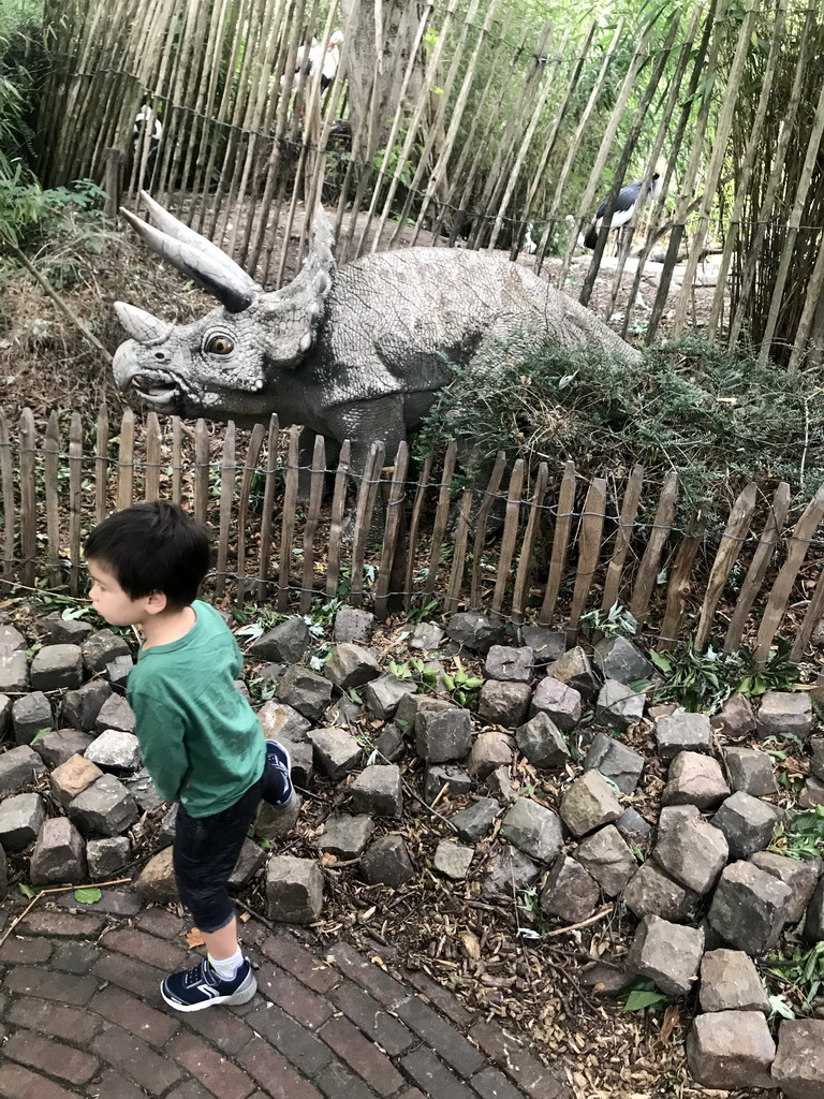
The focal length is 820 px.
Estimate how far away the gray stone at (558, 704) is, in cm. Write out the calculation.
Edge pixels: (533, 693), (581, 715)
Real size: about 22.0 cm
Apparent size = sqrt((581 - 533)^2 + (715 - 693)^2) = 53 px
Distance = focal length * real size / apparent size = 820 * 22.0 / 53 = 340.4 cm
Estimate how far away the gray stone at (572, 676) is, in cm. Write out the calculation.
Edge pixels: (548, 664), (596, 694)
Real size: about 23.9 cm
Apparent size = sqrt((596 - 548)^2 + (694 - 664)^2) = 57 px
Distance = focal length * real size / apparent size = 820 * 23.9 / 57 = 343.8 cm
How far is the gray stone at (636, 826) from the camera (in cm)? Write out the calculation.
Edge pixels: (620, 814), (648, 842)
Real size: about 15.3 cm
Apparent size = sqrt((648 - 620)^2 + (842 - 814)^2) = 40 px
Distance = focal length * real size / apparent size = 820 * 15.3 / 40 = 313.6 cm
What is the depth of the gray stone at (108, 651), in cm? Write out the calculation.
Edge pixels: (84, 667), (126, 641)
Real size: about 21.6 cm
Apparent size = sqrt((126 - 84)^2 + (667 - 641)^2) = 49 px
Distance = focal length * real size / apparent size = 820 * 21.6 / 49 = 361.5 cm
